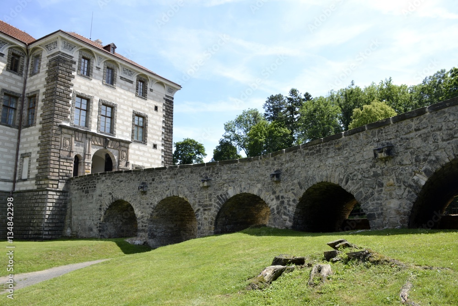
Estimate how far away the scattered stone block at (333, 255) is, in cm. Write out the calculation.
Endpoints: (324, 258), (340, 258)
Real size ≈ 28.2 cm
Apparent size = 340 - 324 = 16 px
Focal length ≈ 370 px
Distance from the camera = focal length * real size / apparent size = 370 * 28.2 / 16 = 652.1 cm
